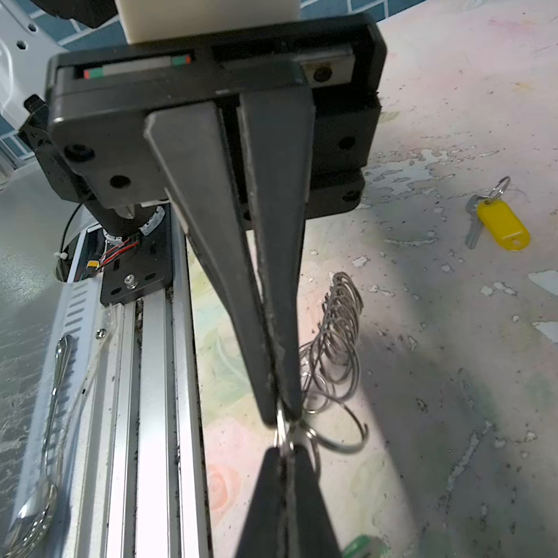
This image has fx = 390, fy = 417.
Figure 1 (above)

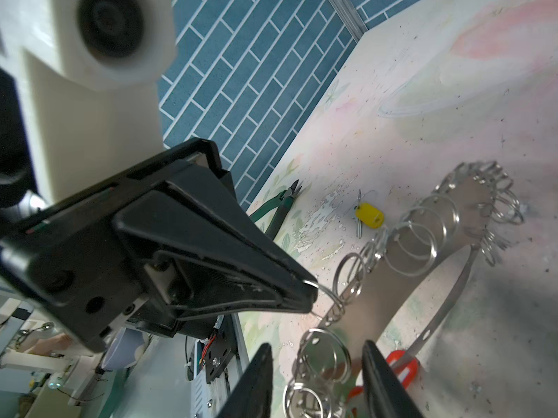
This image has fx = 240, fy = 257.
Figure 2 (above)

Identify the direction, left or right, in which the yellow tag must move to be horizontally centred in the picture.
Left.
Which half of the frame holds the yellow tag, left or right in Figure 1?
Right.
